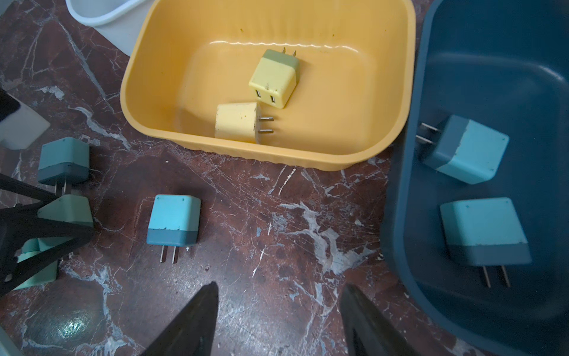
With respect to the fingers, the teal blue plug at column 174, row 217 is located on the left.
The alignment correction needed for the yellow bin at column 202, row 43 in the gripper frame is 9.7 cm left and 11.8 cm up.
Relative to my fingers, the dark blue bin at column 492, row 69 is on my right.
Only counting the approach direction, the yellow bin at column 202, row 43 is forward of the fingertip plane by 23.3 cm.
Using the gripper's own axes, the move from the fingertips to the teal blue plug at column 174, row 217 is 10.0 cm left, 2.8 cm down and 9.3 cm forward.
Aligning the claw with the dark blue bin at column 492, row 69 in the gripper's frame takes 21.2 cm right and 9.0 cm up.
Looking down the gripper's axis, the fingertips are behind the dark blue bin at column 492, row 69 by 16.1 cm.
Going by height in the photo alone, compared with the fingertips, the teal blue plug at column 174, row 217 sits higher.
